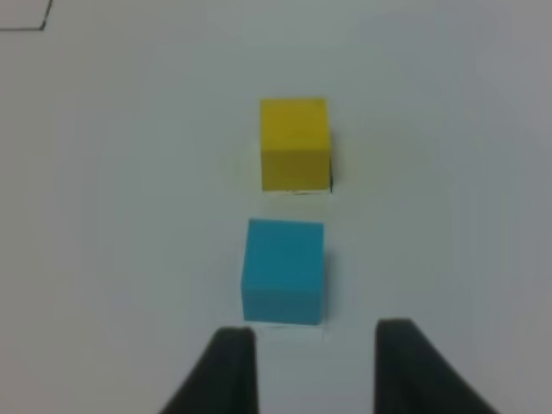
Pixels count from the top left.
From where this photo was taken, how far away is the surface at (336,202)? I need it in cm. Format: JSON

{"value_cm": 44.3}

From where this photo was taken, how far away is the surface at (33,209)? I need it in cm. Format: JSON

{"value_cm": 44.0}

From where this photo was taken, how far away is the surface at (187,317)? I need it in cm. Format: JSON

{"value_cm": 39.8}

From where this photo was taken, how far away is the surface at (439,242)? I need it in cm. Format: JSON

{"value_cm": 42.6}

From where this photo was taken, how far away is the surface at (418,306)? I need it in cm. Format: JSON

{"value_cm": 40.1}

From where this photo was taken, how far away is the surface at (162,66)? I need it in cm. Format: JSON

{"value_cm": 51.5}

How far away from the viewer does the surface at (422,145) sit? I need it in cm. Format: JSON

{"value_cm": 47.0}

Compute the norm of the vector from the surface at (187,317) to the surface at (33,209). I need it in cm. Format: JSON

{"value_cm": 12.1}

